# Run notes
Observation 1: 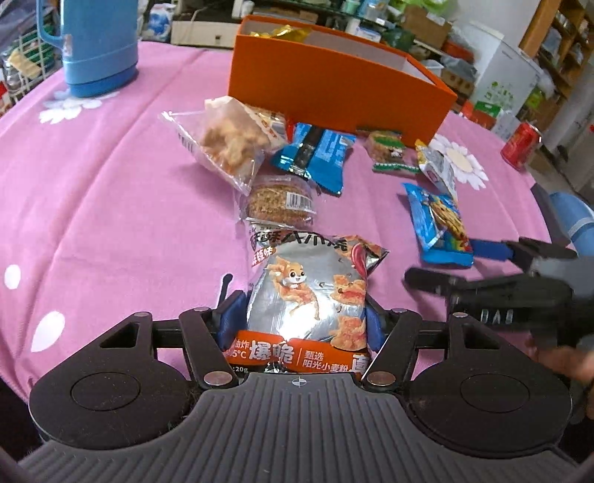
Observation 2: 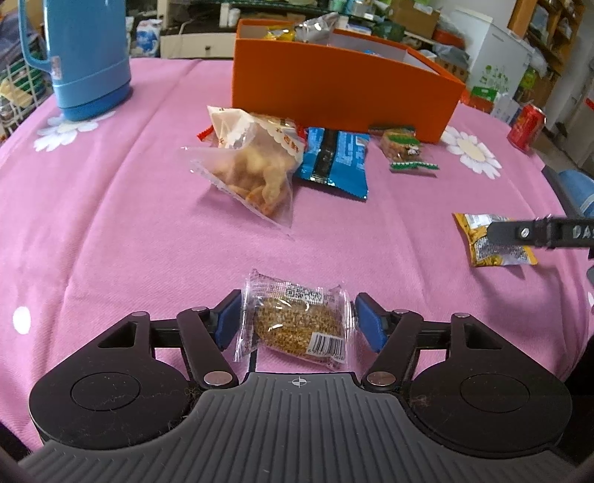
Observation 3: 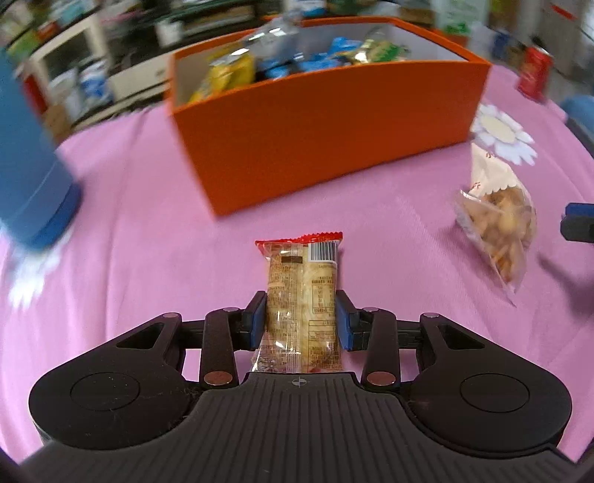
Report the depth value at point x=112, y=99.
42.8 inches
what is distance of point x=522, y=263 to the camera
6.1 inches
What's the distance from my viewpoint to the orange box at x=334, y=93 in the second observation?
10.6 inches
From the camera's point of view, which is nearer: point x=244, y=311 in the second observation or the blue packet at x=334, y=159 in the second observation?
Point x=244, y=311 in the second observation
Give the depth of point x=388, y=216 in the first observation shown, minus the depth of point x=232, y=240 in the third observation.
1.9 inches
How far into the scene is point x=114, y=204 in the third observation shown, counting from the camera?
9.6 inches
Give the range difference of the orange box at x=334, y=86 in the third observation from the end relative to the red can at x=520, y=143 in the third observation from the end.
-6.9 inches
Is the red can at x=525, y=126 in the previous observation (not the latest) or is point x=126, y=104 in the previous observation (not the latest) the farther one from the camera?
The red can at x=525, y=126 in the previous observation (not the latest)
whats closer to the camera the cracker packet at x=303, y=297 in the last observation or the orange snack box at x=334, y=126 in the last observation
The cracker packet
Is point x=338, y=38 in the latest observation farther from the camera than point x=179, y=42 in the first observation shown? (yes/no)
No
